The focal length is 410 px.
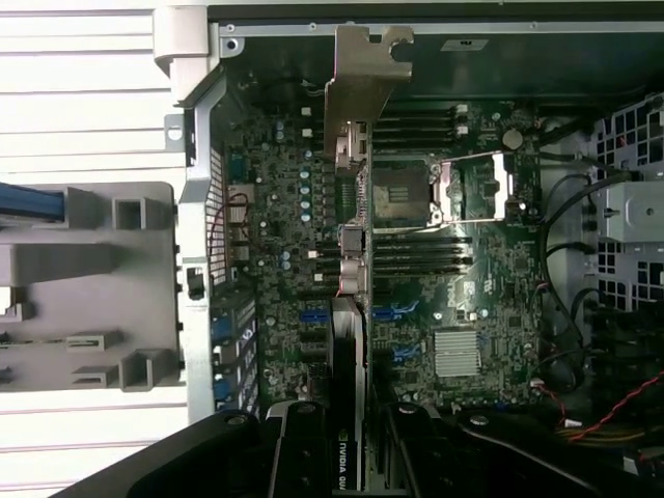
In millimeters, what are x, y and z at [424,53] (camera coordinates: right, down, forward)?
(69, -148, 299)

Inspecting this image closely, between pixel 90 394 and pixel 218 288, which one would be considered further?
pixel 90 394

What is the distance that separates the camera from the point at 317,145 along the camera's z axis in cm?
39.5

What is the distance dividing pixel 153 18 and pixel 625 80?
1.266 feet

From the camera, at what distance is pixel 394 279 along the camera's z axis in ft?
1.32

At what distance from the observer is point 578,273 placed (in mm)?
422

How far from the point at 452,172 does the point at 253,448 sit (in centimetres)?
35.4

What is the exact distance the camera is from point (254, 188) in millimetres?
397

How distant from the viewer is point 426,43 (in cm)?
27.9

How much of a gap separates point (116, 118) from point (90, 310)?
197 millimetres

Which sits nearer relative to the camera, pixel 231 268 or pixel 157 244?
pixel 231 268

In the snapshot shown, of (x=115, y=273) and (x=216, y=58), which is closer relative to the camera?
(x=216, y=58)

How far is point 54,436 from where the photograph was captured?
1.372ft

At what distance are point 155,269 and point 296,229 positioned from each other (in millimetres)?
150

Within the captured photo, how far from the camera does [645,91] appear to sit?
1.228 feet

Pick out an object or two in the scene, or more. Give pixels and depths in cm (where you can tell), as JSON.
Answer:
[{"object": "motherboard", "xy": [269, 228], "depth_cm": 39.6}, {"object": "gpu", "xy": [352, 269]}]

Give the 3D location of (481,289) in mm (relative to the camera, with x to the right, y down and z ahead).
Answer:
(150, 36, 405)

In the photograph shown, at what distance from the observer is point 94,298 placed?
1.346 ft
